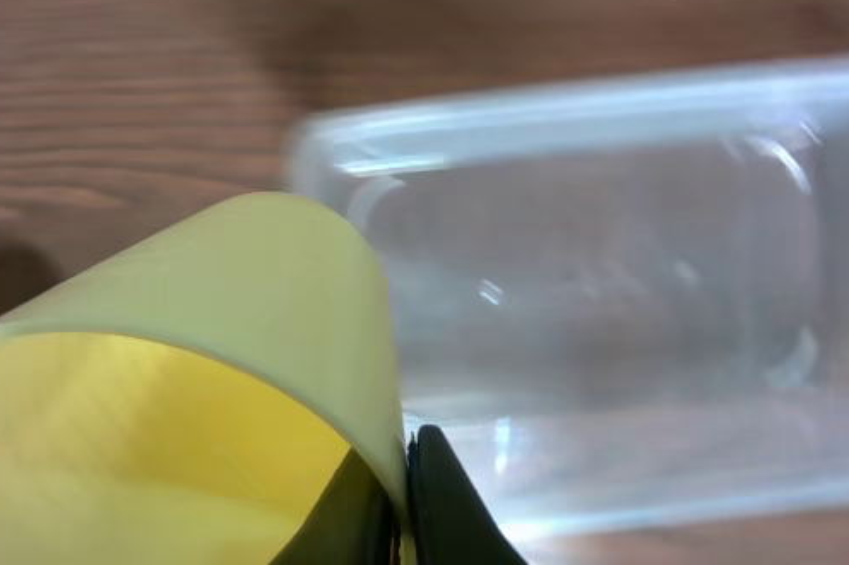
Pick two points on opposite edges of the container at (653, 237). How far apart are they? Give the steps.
Real size ≈ 27.3 cm
Edges: (609, 80), (658, 523)
Apparent size = √((658 - 609)² + (523 - 80)²) = 446 px
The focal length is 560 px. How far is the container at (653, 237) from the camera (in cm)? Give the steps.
Depth = focal length · real size / apparent size = 560 · 27.3 / 446 = 34.3 cm
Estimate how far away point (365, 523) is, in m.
0.063
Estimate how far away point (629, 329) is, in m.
0.337
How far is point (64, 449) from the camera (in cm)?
10.0
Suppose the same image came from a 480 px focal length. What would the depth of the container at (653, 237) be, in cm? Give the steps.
Depth = focal length · real size / apparent size = 480 · 27.3 / 446 = 29.4 cm
